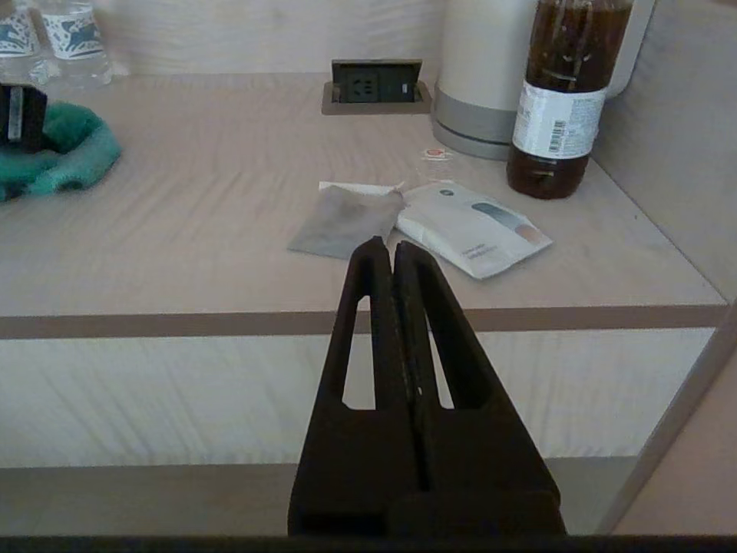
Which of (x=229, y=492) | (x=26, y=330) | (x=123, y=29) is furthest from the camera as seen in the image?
(x=229, y=492)

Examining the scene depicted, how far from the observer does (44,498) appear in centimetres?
96.8

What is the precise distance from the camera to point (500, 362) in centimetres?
37.4

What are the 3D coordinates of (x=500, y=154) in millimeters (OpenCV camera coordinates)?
(142, -132, 538)

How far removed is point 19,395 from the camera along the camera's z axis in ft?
1.20

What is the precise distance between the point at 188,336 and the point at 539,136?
1.091ft

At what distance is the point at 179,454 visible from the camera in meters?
0.42

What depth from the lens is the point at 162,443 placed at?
41.3 cm

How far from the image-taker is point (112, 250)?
1.326ft

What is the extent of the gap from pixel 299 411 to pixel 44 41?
0.71 metres

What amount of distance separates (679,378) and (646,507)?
7.41 inches

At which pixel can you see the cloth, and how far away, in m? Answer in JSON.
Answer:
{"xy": [71, 149], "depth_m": 0.511}

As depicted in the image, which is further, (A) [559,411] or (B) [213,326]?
(A) [559,411]

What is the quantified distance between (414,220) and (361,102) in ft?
1.12

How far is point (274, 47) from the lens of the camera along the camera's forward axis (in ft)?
2.57

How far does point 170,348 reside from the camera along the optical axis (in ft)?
1.14

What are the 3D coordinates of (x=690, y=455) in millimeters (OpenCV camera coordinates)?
(283, 158, 437)
